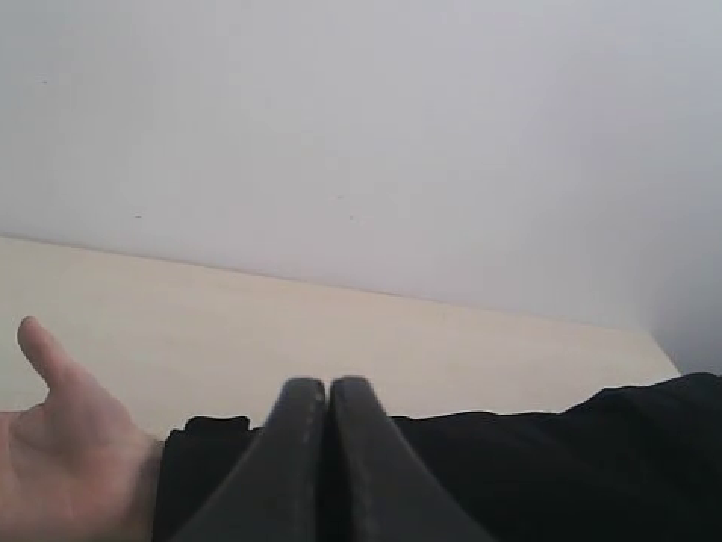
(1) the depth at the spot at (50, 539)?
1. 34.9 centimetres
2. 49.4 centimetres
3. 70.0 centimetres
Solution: 1. 34.9 centimetres
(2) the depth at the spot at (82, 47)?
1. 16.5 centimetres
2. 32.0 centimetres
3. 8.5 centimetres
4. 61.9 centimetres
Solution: 4. 61.9 centimetres
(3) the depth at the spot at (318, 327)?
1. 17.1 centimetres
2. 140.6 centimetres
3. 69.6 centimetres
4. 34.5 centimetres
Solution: 3. 69.6 centimetres
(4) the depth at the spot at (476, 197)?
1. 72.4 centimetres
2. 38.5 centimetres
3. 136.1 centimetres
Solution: 1. 72.4 centimetres
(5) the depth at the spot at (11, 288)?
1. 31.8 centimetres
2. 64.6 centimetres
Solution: 2. 64.6 centimetres
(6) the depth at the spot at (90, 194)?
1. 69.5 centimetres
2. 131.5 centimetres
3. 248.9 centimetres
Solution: 1. 69.5 centimetres
